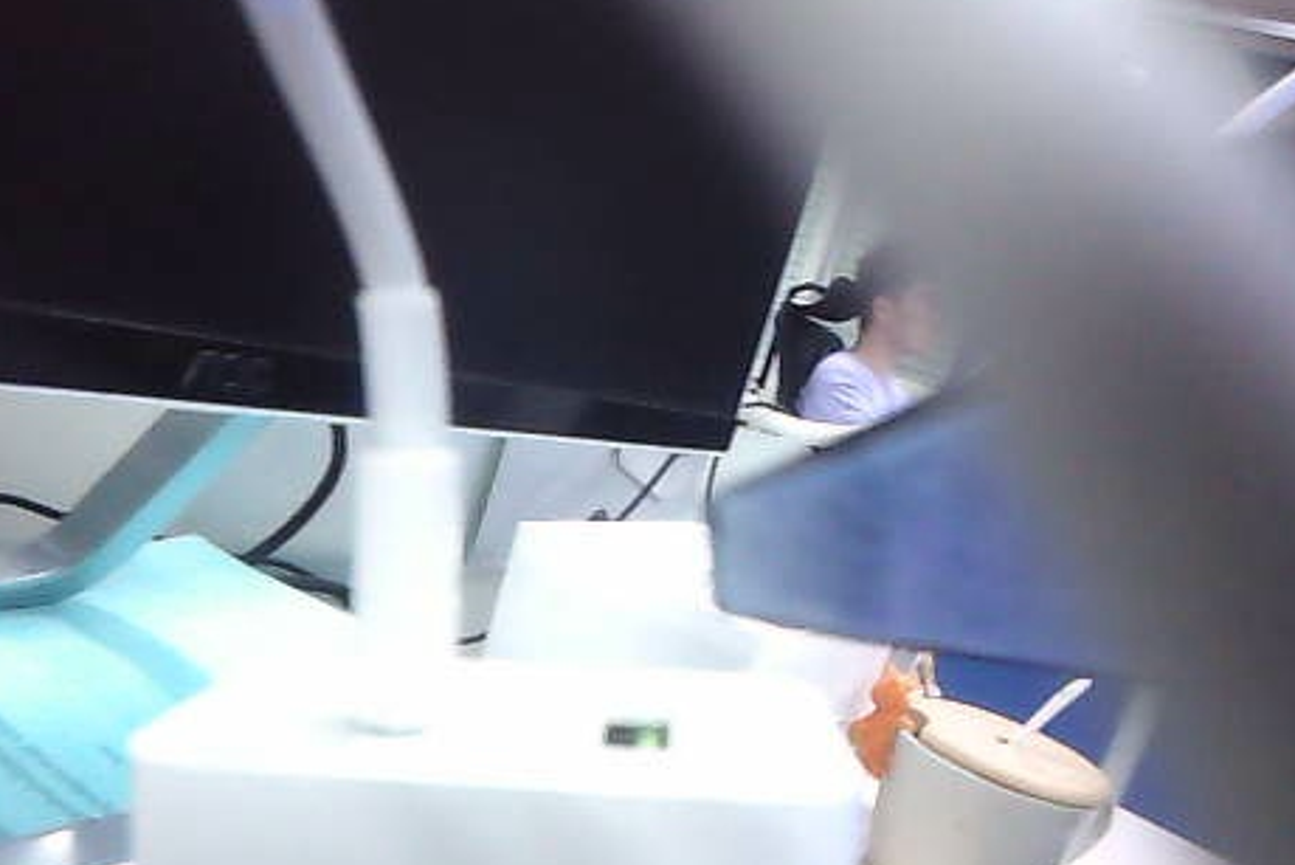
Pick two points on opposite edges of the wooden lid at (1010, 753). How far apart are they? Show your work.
Real span ≈ 8.9 cm
Opposite edges: (925, 717), (1109, 796)
Span in pixels = √((1109 − 925)² + (796 − 717)²) = 200 px
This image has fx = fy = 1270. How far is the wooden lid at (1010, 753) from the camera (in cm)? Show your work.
Depth = focal length × real span / span in pixels = 1270 × 8.9 / 200 = 56.5 cm
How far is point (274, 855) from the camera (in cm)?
7.1
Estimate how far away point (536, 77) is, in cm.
32.0
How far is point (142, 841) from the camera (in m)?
0.07
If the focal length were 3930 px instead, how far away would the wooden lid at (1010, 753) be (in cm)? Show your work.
Depth = focal length × real span / span in pixels = 3930 × 8.9 / 200 = 174.9 cm
